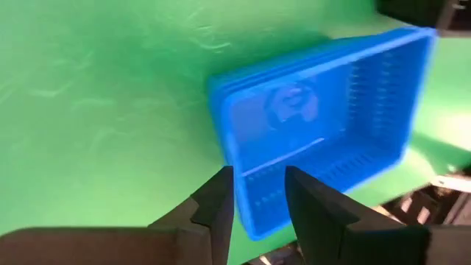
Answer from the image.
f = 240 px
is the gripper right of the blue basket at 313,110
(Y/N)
N

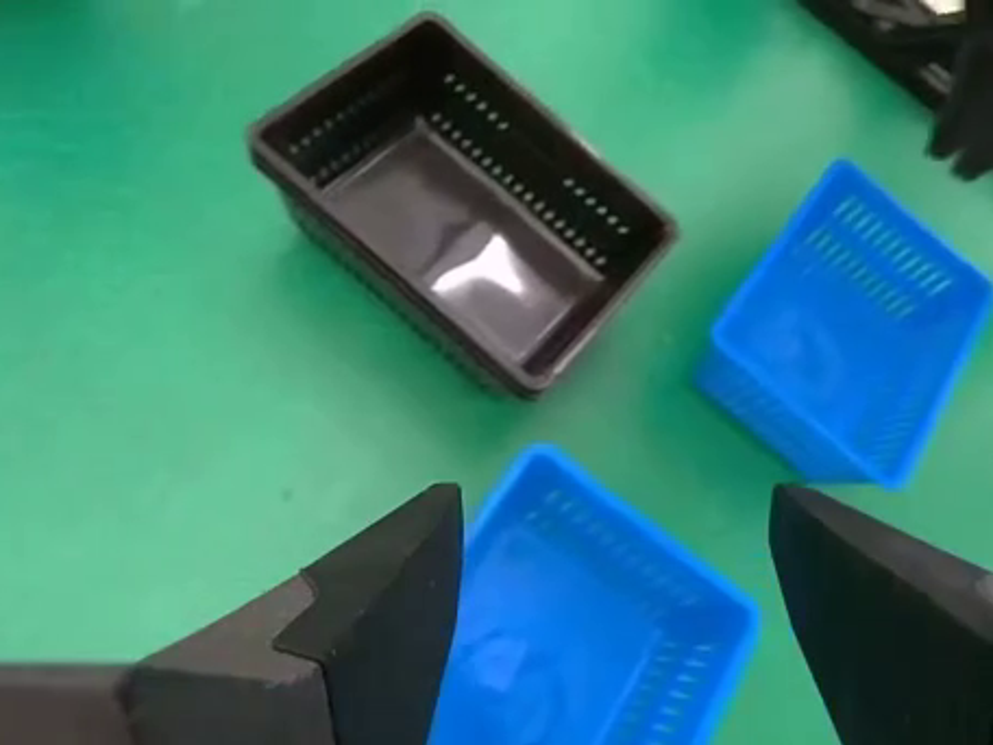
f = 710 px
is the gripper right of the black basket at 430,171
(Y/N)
Y

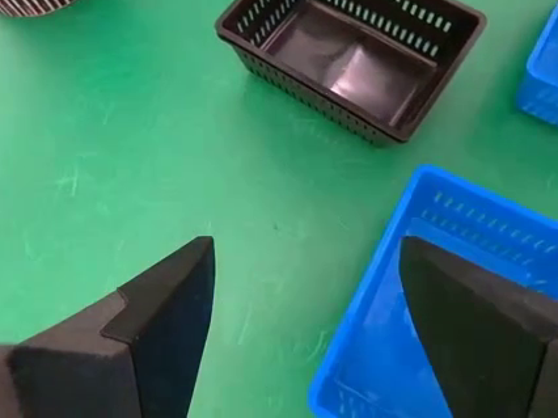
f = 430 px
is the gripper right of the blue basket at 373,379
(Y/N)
N

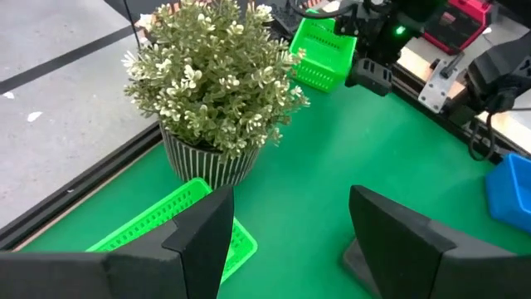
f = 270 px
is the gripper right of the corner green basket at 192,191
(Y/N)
Y

